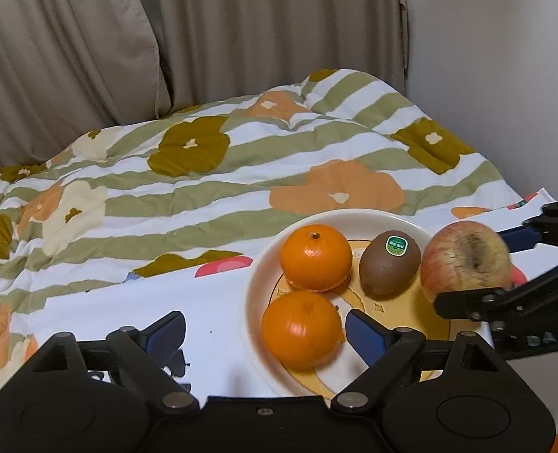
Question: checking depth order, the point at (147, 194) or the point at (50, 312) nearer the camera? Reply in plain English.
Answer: It looks like the point at (50, 312) is nearer.

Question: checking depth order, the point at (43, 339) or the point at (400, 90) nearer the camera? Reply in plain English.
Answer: It looks like the point at (43, 339) is nearer.

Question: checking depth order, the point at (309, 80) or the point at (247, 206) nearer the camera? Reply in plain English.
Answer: It looks like the point at (247, 206) is nearer.

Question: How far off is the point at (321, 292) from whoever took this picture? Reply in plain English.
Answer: Roughly 25.5 cm.

